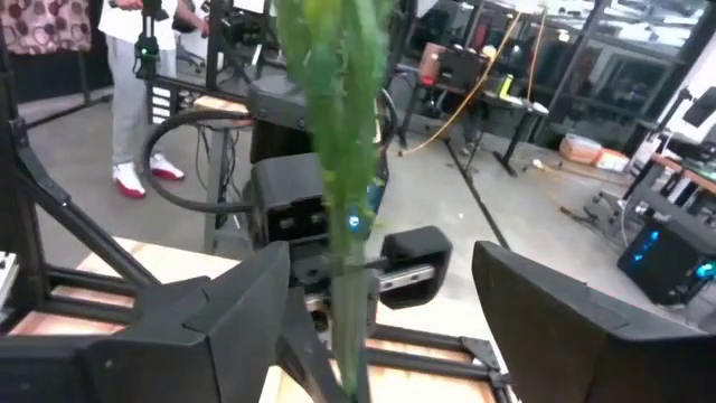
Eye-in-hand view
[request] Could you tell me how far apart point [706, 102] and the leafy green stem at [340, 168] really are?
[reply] 440.3 cm
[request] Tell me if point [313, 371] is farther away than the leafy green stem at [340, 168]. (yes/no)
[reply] Yes
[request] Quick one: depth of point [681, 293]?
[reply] 248.2 cm
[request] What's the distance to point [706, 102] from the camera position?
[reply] 315.1 cm
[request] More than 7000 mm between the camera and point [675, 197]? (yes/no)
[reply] No
